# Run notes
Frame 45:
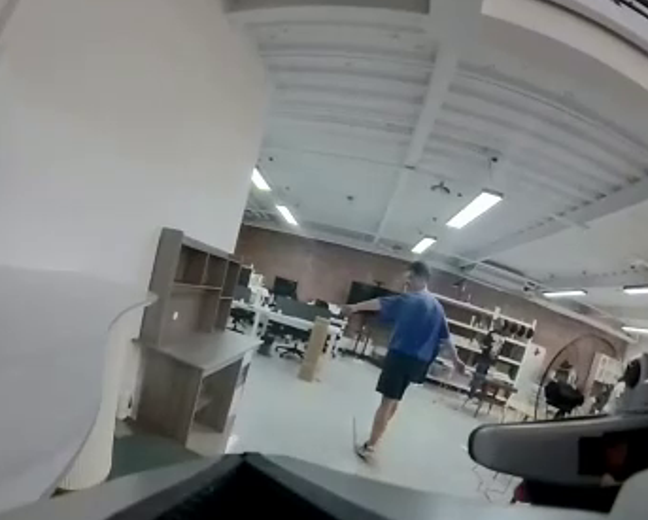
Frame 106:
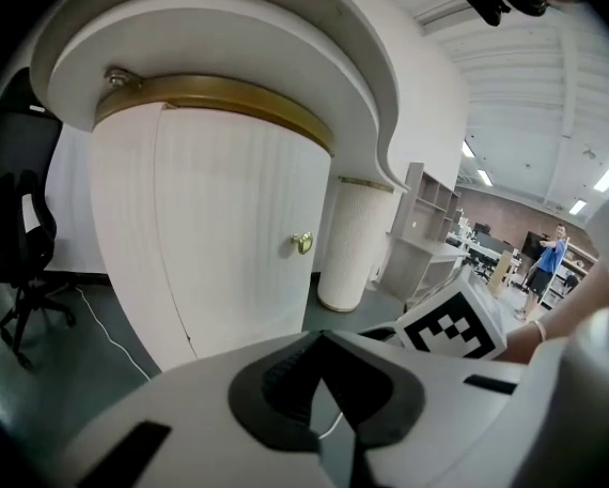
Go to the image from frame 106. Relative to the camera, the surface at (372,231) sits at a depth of 0.74 meters.
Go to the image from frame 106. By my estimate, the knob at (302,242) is 0.18 meters from the camera.
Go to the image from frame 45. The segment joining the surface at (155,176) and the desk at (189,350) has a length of 0.90 meters.
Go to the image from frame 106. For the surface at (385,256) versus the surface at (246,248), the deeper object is the surface at (385,256).
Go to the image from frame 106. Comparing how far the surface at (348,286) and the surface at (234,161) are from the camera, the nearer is the surface at (234,161).
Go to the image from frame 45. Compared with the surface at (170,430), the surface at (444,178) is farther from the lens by 2.16 meters.
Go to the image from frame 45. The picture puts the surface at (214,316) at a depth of 1.82 meters.
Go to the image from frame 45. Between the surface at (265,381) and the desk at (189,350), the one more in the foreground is the desk at (189,350).
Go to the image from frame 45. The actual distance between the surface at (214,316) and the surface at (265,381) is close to 1.66 meters.
